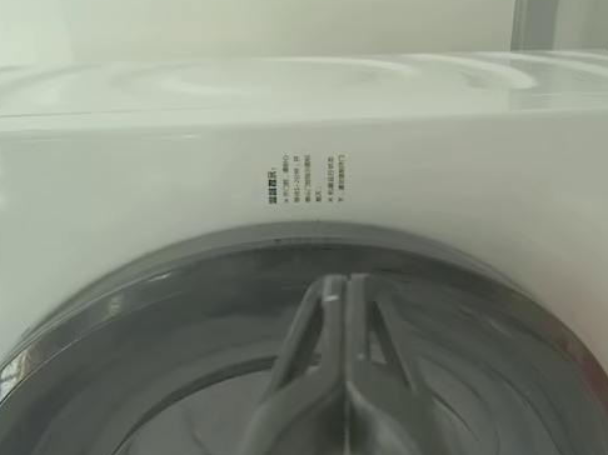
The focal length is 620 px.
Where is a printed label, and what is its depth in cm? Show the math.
Pixel: (307, 176)
Endpoints: (267, 178), (347, 178)
Span in pixels = 347 - 267 = 80 px
Physical span ~ 4.9 cm
Depth = focal length * physical span / span in pixels = 620 * 4.9 / 80 = 38.0 cm
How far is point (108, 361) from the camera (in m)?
0.387
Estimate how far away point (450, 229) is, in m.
0.412
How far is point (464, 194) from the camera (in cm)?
40.3
